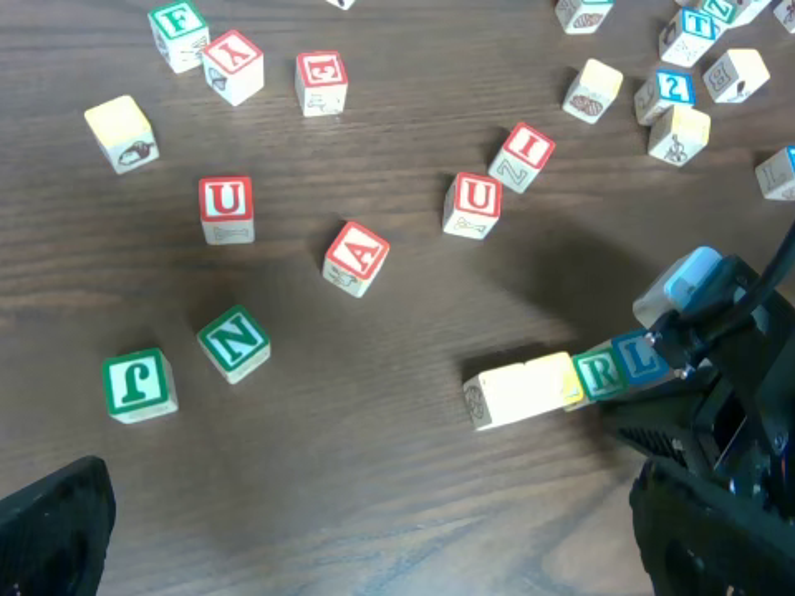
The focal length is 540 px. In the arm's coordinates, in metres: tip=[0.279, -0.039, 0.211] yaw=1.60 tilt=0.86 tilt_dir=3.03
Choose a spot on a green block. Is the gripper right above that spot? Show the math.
Green block: at (234, 338)
Where the gripper would land: (300, 511)
Error right in the image ≈ -0.042 m
Error up in the image ≈ 0.085 m
Image right, in the arm's axes = (cos(yaw), sin(yaw)) = (cos(1.60), sin(1.60)) = (-0.029, 1.000)
Image up, in the arm's axes = (-sin(yaw), cos(yaw)) = (-1.000, -0.029)
Move = error right × image right + error up × image up = -0.042 × (-0.029, 1.000) + 0.085 × (-1.000, -0.029) = (-0.084, -0.044) m
Goal = tip + move = (0.279, -0.039) + (-0.084, -0.044) = (0.195, -0.083) m
Distance to move = √((-0.084)² + (-0.044)²) = 0.095 m
Lined up (within 0.02 m)? 0.095 ≥ 0.02, so no
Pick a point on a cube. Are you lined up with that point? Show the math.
Cube: at (138, 373)
Where the gripper would land: (300, 511)
Error right in the image ≈ -0.087 m
Error up in the image ≈ 0.064 m
Image right, in the arm's axes = (cos(yaw), sin(yaw)) = (cos(1.60), sin(1.60)) = (-0.029, 1.000)
Image up, in the arm's axes = (-sin(yaw), cos(yaw)) = (-1.000, -0.029)
Move = error right × image right + error up × image up = -0.087 × (-0.029, 1.000) + 0.064 × (-1.000, -0.029) = (-0.061, -0.089) m
Goal = tip + move = (0.279, -0.039) + (-0.061, -0.089) = (0.218, -0.128) m
Distance to move = √((-0.061)² + (-0.089)²) = 0.108 m
Lined up (within 0.02 m)? 0.108 ≥ 0.02, so no
